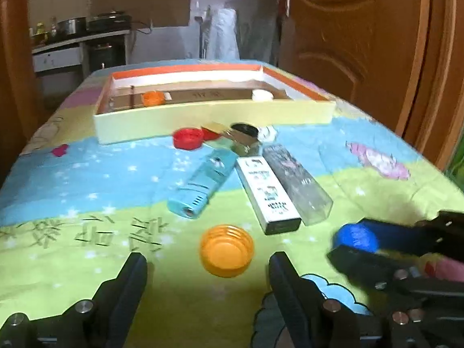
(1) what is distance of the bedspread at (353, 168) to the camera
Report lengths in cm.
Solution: The depth is 21.9 cm.
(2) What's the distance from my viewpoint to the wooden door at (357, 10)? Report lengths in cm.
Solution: Close to 52.8 cm.
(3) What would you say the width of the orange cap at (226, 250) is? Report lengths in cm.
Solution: Just about 3.0 cm.
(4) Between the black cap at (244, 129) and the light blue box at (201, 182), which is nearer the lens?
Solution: Looks like the light blue box.
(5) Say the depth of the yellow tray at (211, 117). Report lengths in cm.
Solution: Estimated at 25.3 cm.
